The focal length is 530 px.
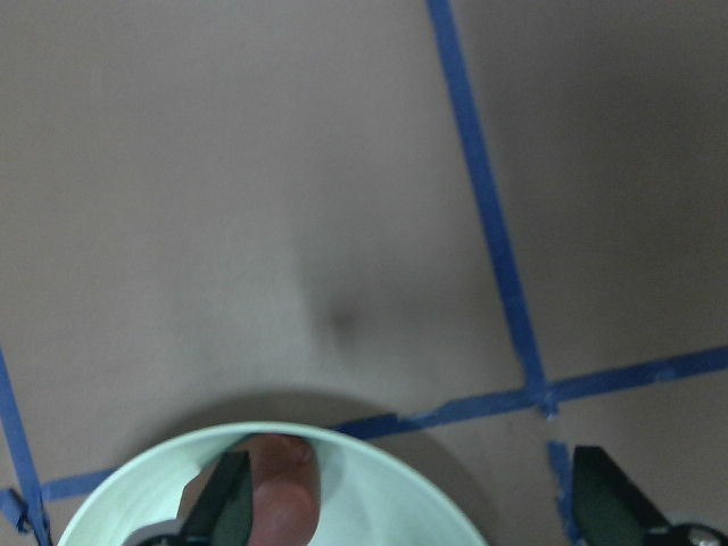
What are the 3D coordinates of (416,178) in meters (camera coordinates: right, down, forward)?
(0.021, -0.042, 0.227)

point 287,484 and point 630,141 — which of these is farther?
point 630,141

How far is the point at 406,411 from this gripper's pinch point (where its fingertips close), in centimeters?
7.1

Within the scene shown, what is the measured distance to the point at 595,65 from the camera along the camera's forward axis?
0.722 feet

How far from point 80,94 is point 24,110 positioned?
2.7 centimetres

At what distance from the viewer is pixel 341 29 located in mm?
227

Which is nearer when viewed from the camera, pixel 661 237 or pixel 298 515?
pixel 298 515

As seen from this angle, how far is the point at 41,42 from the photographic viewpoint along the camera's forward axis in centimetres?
23.5

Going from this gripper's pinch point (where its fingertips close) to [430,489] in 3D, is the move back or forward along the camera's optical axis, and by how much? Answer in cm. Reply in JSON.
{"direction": "forward", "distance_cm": 4.2}

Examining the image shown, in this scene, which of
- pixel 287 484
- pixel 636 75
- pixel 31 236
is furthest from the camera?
pixel 31 236

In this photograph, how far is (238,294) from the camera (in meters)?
0.234

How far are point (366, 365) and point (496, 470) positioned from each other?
0.236 feet

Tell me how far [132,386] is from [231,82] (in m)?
0.143

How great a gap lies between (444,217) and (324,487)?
0.416 feet

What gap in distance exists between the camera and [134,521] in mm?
232

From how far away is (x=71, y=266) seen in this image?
9.39 inches

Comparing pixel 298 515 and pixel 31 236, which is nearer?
pixel 298 515

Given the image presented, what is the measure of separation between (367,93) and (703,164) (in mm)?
143

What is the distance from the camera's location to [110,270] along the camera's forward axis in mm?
237

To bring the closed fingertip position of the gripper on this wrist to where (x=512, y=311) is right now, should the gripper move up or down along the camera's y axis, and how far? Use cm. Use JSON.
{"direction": "up", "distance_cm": 4.2}

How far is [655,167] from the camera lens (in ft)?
0.721

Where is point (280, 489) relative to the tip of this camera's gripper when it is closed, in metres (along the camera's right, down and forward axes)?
(-0.043, 0.018, 0.025)

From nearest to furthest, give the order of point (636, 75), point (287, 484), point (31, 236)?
point (287, 484)
point (636, 75)
point (31, 236)

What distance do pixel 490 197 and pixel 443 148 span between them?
0.029m

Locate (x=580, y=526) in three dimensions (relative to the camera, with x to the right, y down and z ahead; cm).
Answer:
(5.7, 6.7, 14.1)

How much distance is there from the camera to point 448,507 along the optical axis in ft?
0.666

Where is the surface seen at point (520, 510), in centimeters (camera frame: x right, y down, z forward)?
(6.7, 10.2, 22.9)
